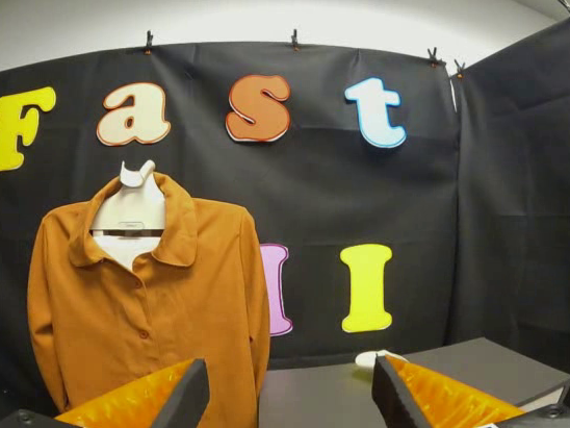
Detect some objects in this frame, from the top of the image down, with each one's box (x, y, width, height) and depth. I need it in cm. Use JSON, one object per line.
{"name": "small white object", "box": [90, 160, 75, 71], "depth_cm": 55.0}
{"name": "pink letter", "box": [260, 244, 32, 92], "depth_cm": 100.1}

